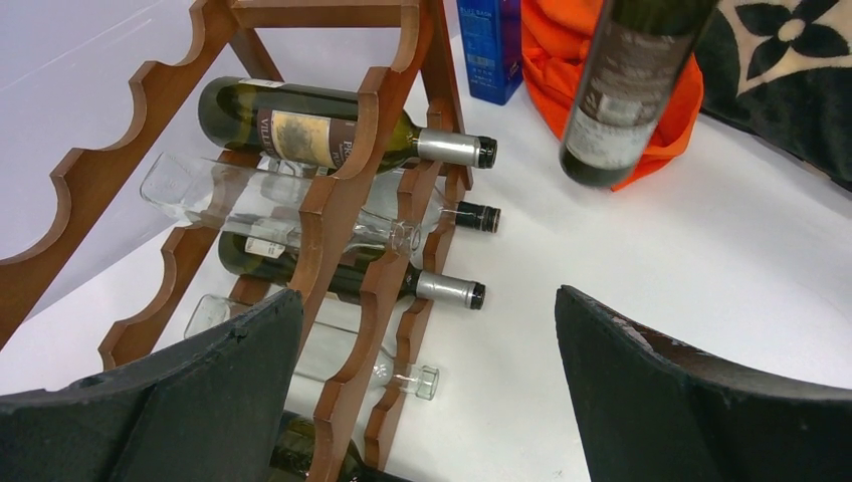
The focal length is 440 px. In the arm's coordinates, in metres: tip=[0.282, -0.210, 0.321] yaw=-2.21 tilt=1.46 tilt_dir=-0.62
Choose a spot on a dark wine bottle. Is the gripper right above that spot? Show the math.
Dark wine bottle: pixel (267, 265)
Spot straight below the gripper: (496, 438)
Error right in the picture ≈ -0.223 m
Error up in the picture ≈ 0.167 m
Picture right, in the arm's axes = (cos(yaw), sin(yaw)) = (cos(-2.21), sin(-2.21)) = (-0.597, -0.803)
Picture up, in the arm's axes = (-sin(yaw), cos(yaw)) = (0.803, -0.597)
Move = error right · picture right + error up · picture up = -0.223 · (-0.597, -0.803) + 0.167 · (0.803, -0.597) = (0.267, 0.079) m
New position = tip + move = (0.282, -0.210) + (0.267, 0.079) = (0.549, -0.131) m
Distance to move = √(0.267² + 0.079²) = 0.278 m
Lined up (within 0.02 m)? 0.278 ≥ 0.02, so no
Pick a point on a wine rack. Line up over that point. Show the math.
Wine rack: pixel (89, 175)
Spot straight below the gripper: (496, 438)
Error right in the picture ≈ -0.262 m
Error up in the picture ≈ 0.148 m
Picture right, in the arm's axes = (cos(yaw), sin(yaw)) = (cos(-2.21), sin(-2.21)) = (-0.597, -0.803)
Picture up, in the arm's axes = (-sin(yaw), cos(yaw)) = (0.803, -0.597)
Move = error right · picture right + error up · picture up = -0.262 · (-0.597, -0.803) + 0.148 · (0.803, -0.597) = (0.275, 0.122) m
New position = tip + move = (0.282, -0.210) + (0.275, 0.122) = (0.557, -0.088) m
Distance to move = √(0.275² + 0.122²) = 0.301 m
Lined up before the move (within 0.02 m)? 0.301 ≥ 0.02, so no
